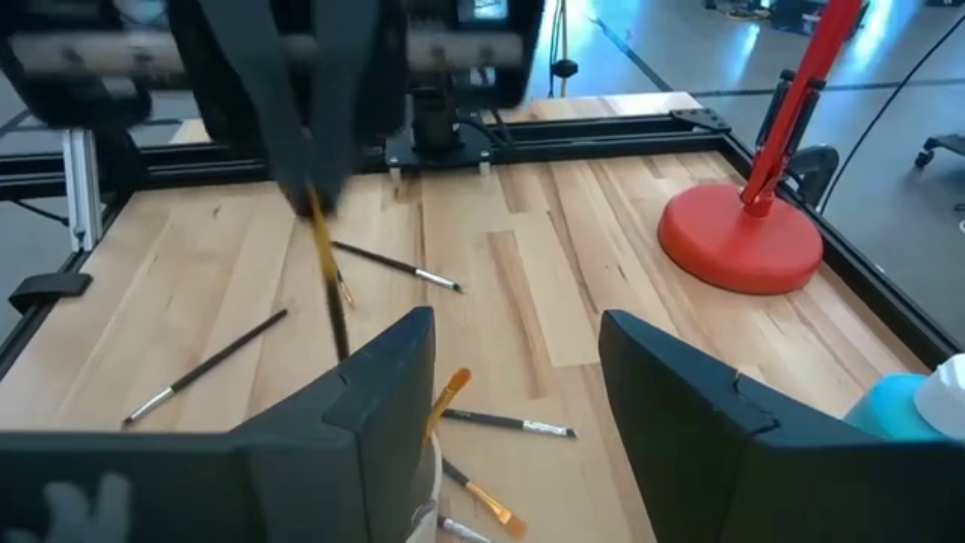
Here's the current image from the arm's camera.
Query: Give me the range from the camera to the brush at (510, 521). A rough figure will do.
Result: 30 cm
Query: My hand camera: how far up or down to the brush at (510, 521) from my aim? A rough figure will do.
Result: Down: 19 cm
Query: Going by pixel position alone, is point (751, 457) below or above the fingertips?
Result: Below
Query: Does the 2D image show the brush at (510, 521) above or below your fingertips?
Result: Below
